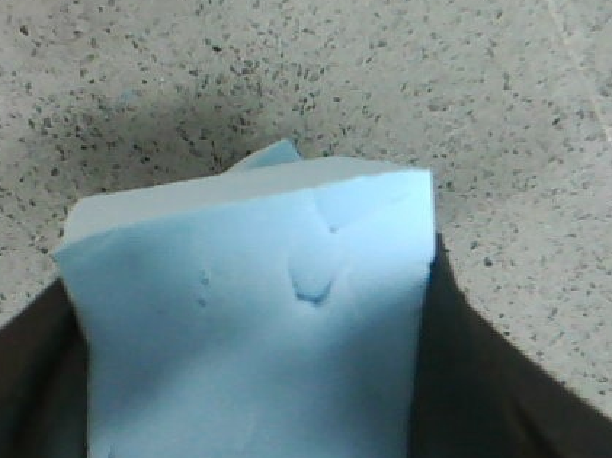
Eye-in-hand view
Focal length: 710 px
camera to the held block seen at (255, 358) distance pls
11 centimeters
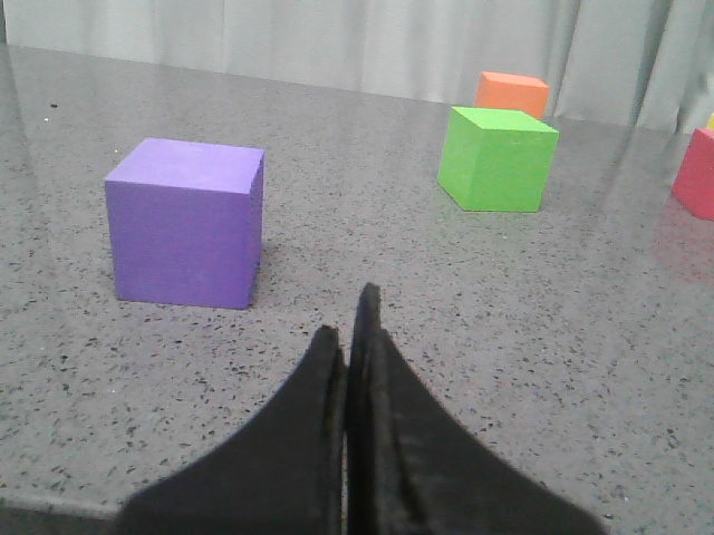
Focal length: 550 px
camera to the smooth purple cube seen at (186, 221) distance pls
24 centimeters
